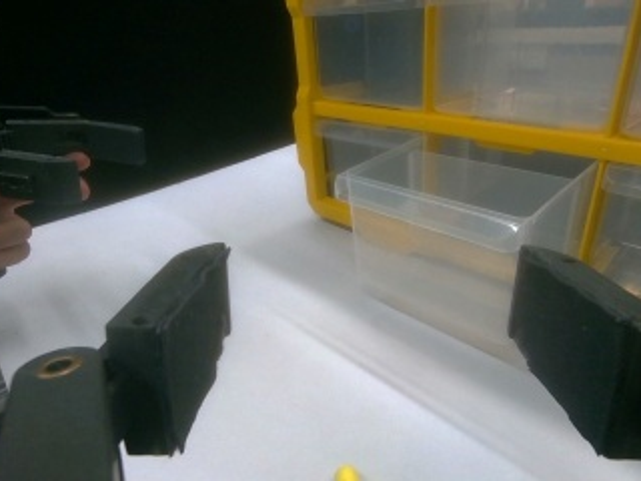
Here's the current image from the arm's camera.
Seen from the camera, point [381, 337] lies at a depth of 29 centimeters.
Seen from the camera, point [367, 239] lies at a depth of 29 centimeters.
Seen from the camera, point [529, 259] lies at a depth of 9 centimeters.
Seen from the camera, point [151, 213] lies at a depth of 51 centimeters.
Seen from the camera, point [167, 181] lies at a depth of 60 centimeters.
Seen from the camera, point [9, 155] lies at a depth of 22 centimeters.
